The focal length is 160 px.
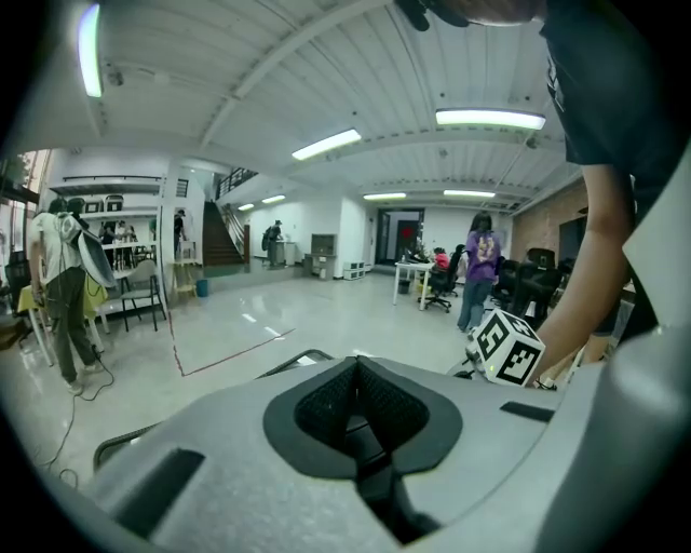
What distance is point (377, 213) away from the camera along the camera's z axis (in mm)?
5767

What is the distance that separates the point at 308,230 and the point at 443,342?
4.375m

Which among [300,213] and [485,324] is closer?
[485,324]

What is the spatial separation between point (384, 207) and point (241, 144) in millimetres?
4657

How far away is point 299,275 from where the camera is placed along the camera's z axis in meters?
4.475

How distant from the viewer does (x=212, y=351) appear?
3.775 ft

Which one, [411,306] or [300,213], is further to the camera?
[300,213]

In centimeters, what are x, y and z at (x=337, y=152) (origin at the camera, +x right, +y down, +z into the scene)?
(-28.5, -232.5, 260.9)

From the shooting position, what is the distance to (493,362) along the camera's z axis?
0.496 ft

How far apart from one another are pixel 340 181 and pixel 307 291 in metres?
2.989

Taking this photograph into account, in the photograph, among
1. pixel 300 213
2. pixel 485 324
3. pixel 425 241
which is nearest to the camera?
pixel 485 324

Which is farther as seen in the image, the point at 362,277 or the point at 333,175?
the point at 362,277

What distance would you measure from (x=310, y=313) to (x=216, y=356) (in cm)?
131.7

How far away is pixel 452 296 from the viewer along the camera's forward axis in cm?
361.2

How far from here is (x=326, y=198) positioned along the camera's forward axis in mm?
4255

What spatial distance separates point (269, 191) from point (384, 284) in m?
4.565

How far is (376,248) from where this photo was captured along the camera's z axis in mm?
6039

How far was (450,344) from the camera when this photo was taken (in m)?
1.653

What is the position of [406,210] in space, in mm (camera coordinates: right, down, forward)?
(1909, -2397, 5417)

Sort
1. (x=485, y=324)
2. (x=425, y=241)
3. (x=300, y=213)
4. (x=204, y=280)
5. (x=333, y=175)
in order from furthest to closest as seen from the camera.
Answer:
(x=425, y=241), (x=300, y=213), (x=333, y=175), (x=204, y=280), (x=485, y=324)

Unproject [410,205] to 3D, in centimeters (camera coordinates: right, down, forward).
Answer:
(197.7, -244.5, 513.9)

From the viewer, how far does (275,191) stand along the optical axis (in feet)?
14.814

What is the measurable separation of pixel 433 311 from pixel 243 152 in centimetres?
471.5
